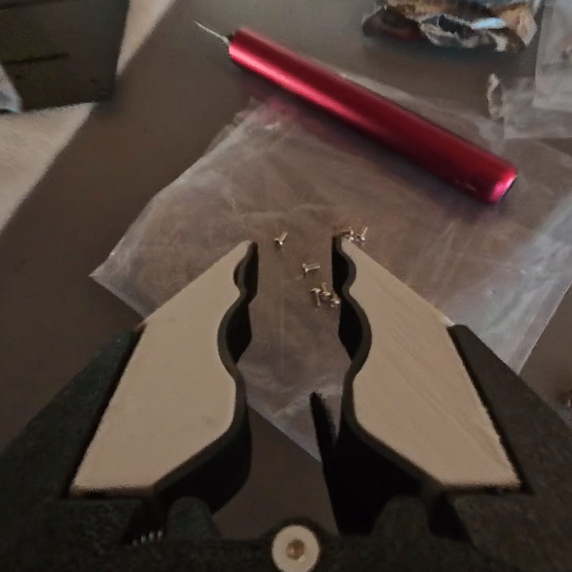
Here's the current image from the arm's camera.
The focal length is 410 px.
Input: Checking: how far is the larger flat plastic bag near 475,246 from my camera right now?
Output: 17.9 cm
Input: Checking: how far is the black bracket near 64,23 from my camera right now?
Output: 27.1 cm
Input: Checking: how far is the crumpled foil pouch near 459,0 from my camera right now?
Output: 20.8 cm
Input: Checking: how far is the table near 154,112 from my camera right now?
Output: 23.8 cm
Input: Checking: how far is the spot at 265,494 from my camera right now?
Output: 15.8 cm
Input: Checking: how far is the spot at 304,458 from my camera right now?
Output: 16.0 cm
